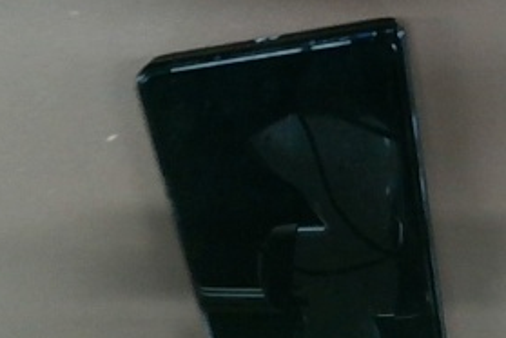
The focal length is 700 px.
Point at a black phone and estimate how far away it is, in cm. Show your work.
Position in the image: (285, 137)
Edge pixels: (195, 285), (432, 250)
Span in pixels = sqrt((432 - 195)^2 + (285 - 250)^2) = 240 px
Physical span ≈ 6.8 cm
Depth = focal length * physical span / span in pixels = 700 * 6.8 / 240 = 19.8 cm
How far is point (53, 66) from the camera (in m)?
0.186
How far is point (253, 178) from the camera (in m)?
0.189
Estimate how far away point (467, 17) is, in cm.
18.2
